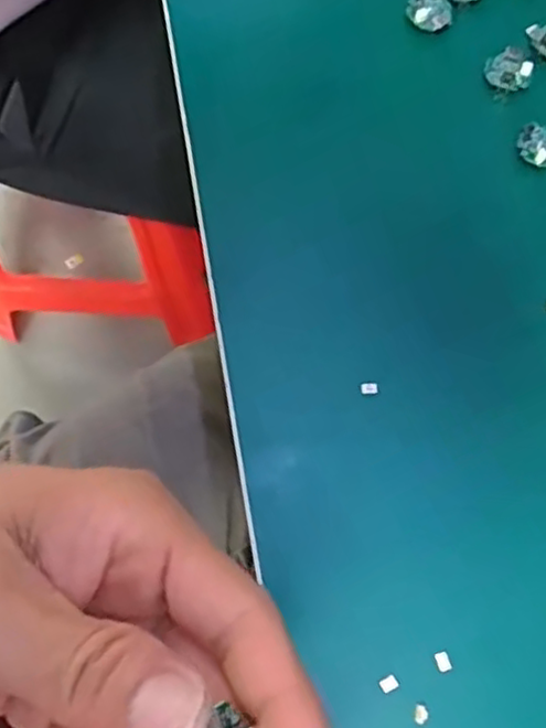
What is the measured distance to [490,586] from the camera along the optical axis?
12.03 inches

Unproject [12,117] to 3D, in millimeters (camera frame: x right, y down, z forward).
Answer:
(-200, -189, 575)

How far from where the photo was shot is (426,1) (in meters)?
0.39

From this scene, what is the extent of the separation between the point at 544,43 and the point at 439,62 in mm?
55

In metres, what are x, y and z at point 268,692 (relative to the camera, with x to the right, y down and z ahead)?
(-0.001, 0.077, 0.170)

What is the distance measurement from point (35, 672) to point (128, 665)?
0.065 feet

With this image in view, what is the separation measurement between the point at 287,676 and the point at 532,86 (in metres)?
0.33

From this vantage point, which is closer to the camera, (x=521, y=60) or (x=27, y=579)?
(x=27, y=579)

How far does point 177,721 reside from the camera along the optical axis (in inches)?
6.09

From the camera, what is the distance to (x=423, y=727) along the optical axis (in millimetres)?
284

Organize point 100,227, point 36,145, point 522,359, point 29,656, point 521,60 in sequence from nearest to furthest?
point 29,656 → point 522,359 → point 521,60 → point 36,145 → point 100,227

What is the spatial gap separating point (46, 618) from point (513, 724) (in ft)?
0.68

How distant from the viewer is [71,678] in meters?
0.16

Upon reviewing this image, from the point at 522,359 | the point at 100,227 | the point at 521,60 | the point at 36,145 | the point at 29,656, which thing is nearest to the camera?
the point at 29,656

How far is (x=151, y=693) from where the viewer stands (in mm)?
160

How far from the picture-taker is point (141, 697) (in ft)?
0.52

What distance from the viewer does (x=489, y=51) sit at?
0.38m

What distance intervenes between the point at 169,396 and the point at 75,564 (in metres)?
0.33

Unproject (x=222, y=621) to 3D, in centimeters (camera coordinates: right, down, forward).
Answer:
(-1.2, 6.3, 17.8)

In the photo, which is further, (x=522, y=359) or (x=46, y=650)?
(x=522, y=359)

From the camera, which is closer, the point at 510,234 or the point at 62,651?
the point at 62,651

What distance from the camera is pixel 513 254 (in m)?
0.35

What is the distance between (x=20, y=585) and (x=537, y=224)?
292 mm
